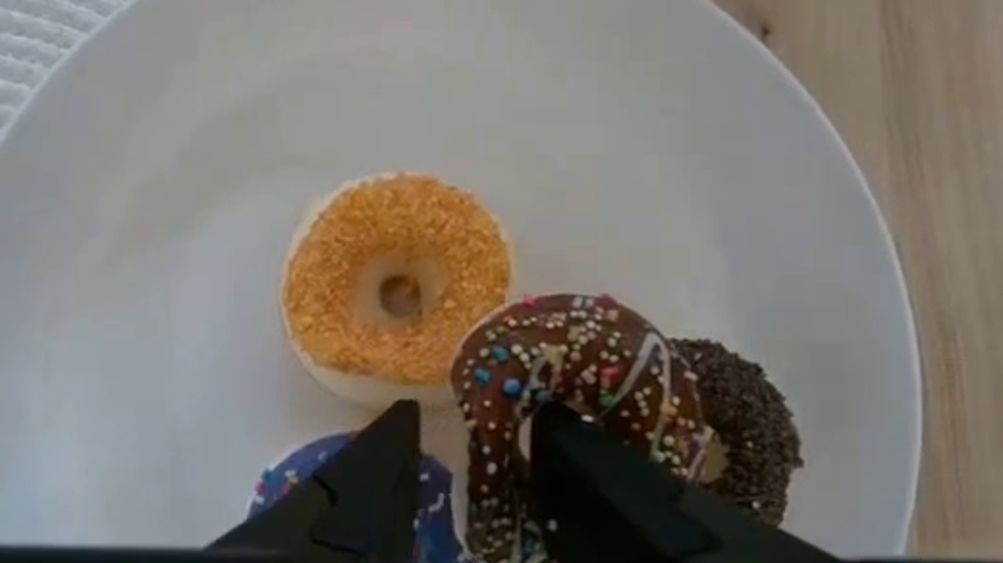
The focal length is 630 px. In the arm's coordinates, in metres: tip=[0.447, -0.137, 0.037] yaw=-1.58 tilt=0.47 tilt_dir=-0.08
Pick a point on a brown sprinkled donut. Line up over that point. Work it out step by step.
Brown sprinkled donut: pixel (579, 403)
Going straight down, the gripper lands at: (476, 431)
Offset right in the picture ≈ 0.016 m
Offset up in the picture ≈ 0.005 m
Picture right, in the arm's axes = (cos(yaw), sin(yaw)) = (cos(-1.58), sin(-1.58)) = (-0.009, -1.000)
Picture up, in the arm's axes = (-sin(yaw), cos(yaw)) = (1.000, -0.009)
Move = offset right × picture right + offset up × picture up = 0.016 × (-0.009, -1.000) + 0.005 × (1.000, -0.009) = (0.005, -0.016) m
Goal = tip + move = (0.447, -0.137) + (0.005, -0.016) = (0.452, -0.153) m
Distance to move = √(0.005² + (-0.016)²) = 0.017 m
Lined up already (within 0.02 m)? 0.017 < 0.02, so yes
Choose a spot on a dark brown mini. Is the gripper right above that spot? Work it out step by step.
Dark brown mini: pixel (745, 423)
Going straight down, the gripper lands at: (476, 431)
Offset right in the picture ≈ 0.052 m
Offset up in the picture ≈ 0.001 m
Picture right, in the arm's axes = (cos(yaw), sin(yaw)) = (cos(-1.58), sin(-1.58)) = (-0.009, -1.000)
Picture up, in the arm's axes = (-sin(yaw), cos(yaw)) = (1.000, -0.009)
Move = offset right × picture right + offset up × picture up = 0.052 × (-0.009, -1.000) + 0.001 × (1.000, -0.009) = (0.001, -0.052) m
Goal = tip + move = (0.447, -0.137) + (0.001, -0.052) = (0.448, -0.189) m
Distance to move = √(0.001² + (-0.052)²) = 0.052 m
Lined up (within 0.02 m)? 0.052 ≥ 0.02, so no
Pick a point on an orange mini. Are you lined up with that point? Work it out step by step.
Orange mini: pixel (396, 299)
Going straight down, the gripper lands at: (476, 431)
Offset right in the picture ≈ -0.014 m
Offset up in the picture ≈ 0.026 m
Picture right, in the arm's axes = (cos(yaw), sin(yaw)) = (cos(-1.58), sin(-1.58)) = (-0.009, -1.000)
Picture up, in the arm's axes = (-sin(yaw), cos(yaw)) = (1.000, -0.009)
Move = offset right × picture right + offset up × picture up = -0.014 × (-0.009, -1.000) + 0.026 × (1.000, -0.009) = (0.026, 0.014) m
Goal = tip + move = (0.447, -0.137) + (0.026, 0.014) = (0.473, -0.123) m
Distance to move = √(0.026² + 0.014²) = 0.030 m
Lined up (within 0.02 m)? 0.030 ≥ 0.02, so no
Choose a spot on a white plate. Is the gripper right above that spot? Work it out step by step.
White plate: pixel (143, 199)
Going straight down, the gripper lands at: (476, 431)
Offset right in the picture ≈ -0.069 m
Offset up in the picture ≈ 0.050 m
Picture right, in the arm's axes = (cos(yaw), sin(yaw)) = (cos(-1.58), sin(-1.58)) = (-0.009, -1.000)
Picture up, in the arm's axes = (-sin(yaw), cos(yaw)) = (1.000, -0.009)
Move = offset right × picture right + offset up × picture up = -0.069 × (-0.009, -1.000) + 0.050 × (1.000, -0.009) = (0.051, 0.069) m
Goal = tip + move = (0.447, -0.137) + (0.051, 0.069) = (0.498, -0.068) m
Distance to move = √(0.051² + 0.069²) = 0.086 m
Lined up (within 0.02 m)? 0.086 ≥ 0.02, so no
